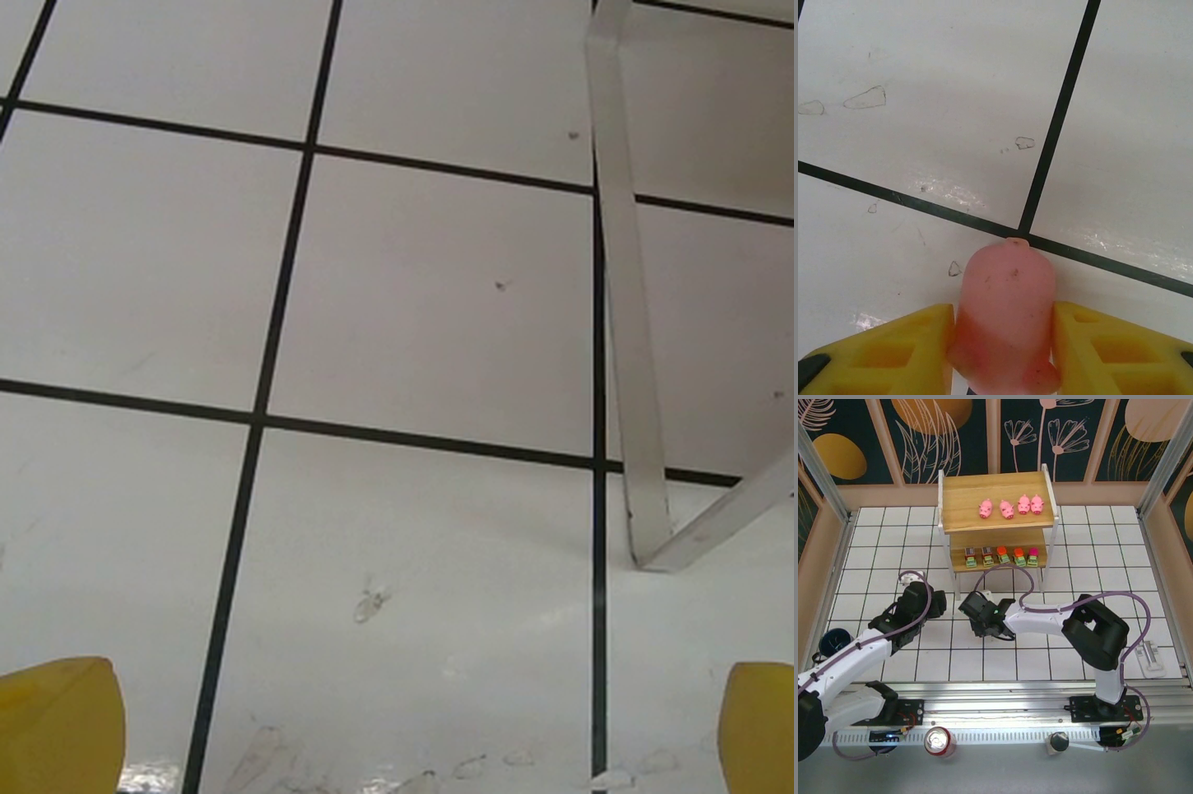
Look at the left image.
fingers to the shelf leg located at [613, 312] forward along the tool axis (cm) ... 18.0
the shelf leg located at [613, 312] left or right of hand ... right
